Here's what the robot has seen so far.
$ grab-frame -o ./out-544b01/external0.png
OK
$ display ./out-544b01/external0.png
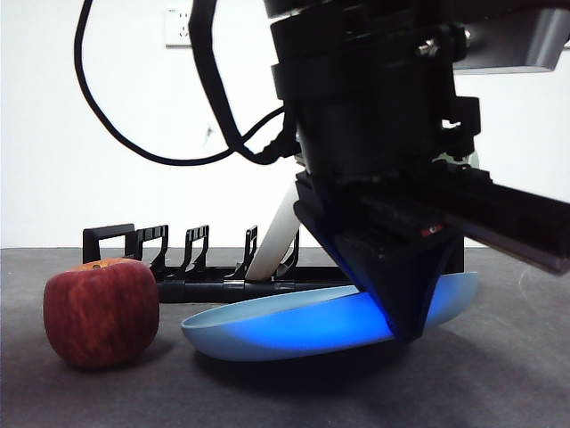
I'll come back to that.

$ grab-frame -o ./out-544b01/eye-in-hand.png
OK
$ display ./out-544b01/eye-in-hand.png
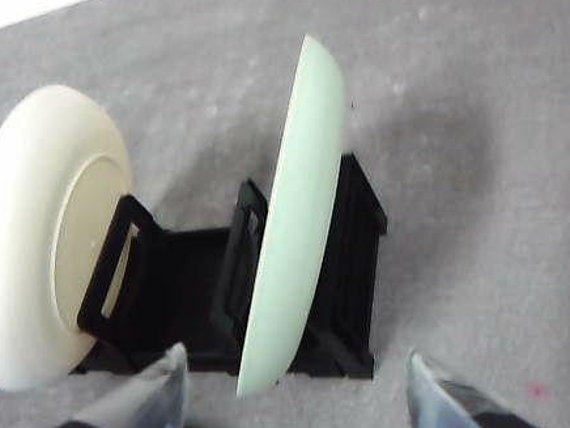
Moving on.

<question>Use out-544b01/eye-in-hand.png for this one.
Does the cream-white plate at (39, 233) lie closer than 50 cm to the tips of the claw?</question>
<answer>yes</answer>
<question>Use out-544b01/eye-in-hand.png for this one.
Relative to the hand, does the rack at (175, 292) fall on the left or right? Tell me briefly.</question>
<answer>The rack at (175, 292) is positioned to the gripper's left.</answer>
